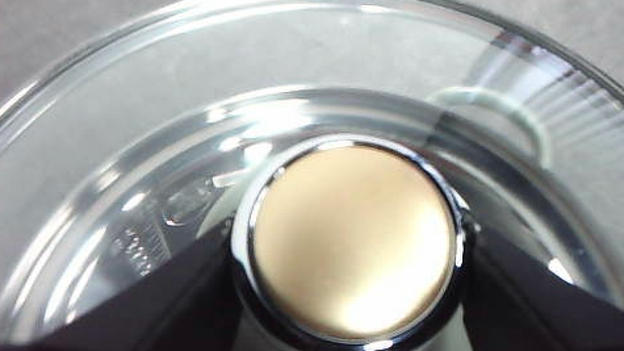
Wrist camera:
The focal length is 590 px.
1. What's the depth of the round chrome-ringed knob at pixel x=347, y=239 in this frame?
0.103 m
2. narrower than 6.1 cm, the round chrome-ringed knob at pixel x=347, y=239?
yes
